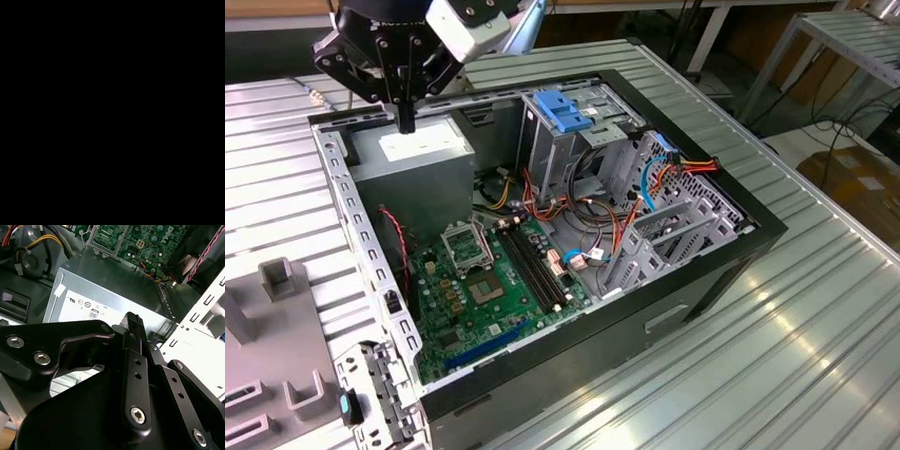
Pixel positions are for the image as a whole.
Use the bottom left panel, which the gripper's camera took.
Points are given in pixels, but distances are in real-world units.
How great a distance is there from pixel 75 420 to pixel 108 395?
1.9 cm

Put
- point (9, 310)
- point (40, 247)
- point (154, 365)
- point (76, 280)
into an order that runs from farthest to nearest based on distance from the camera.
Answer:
1. point (40, 247)
2. point (9, 310)
3. point (76, 280)
4. point (154, 365)

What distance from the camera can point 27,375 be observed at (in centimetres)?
6.7

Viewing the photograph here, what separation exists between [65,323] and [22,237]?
29.1cm

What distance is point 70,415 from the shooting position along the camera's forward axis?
0.206 feet

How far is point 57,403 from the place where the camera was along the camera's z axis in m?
0.065

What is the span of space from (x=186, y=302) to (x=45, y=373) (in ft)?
0.698

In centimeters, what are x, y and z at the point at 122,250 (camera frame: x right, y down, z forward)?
(1.6, -14.0, 29.8)

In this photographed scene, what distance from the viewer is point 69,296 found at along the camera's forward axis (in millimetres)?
204

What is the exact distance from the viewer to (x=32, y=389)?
2.81 inches

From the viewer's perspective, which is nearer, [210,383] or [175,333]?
[175,333]

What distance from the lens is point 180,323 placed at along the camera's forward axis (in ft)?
0.639

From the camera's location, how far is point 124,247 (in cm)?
29.6

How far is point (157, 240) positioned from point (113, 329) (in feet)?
0.743

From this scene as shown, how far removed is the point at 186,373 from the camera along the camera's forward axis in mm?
110

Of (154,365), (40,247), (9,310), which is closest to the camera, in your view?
(154,365)

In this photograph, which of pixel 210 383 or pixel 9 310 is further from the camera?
pixel 210 383

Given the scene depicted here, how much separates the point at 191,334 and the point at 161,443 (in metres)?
0.375

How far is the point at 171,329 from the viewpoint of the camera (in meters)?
0.212

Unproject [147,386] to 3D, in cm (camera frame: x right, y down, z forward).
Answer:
(1.5, 2.1, 8.0)

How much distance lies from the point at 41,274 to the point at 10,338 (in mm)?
306

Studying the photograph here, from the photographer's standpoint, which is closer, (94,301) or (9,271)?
(94,301)

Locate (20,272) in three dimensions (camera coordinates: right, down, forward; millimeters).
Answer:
(-162, -116, 332)
